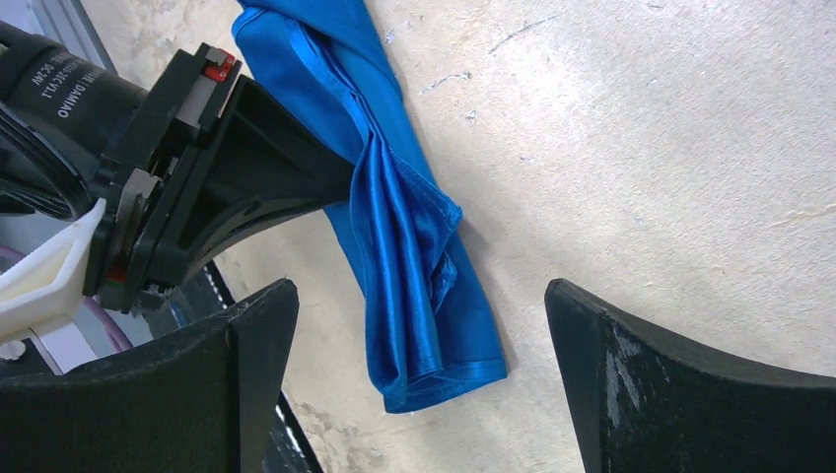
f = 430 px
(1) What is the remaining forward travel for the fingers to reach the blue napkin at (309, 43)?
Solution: 14 cm
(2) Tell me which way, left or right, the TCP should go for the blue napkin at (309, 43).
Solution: Left
